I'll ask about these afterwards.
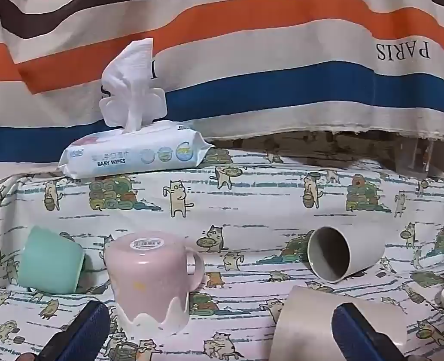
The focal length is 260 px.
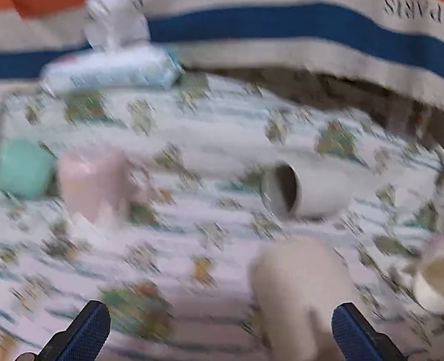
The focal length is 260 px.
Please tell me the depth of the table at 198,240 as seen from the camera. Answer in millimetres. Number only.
298

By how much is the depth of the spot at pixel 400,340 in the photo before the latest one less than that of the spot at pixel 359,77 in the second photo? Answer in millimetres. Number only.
246

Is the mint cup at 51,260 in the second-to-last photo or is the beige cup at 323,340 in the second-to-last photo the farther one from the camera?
mint cup

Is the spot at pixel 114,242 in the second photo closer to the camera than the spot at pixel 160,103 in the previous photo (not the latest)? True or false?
True.

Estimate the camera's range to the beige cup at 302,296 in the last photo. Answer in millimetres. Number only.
155

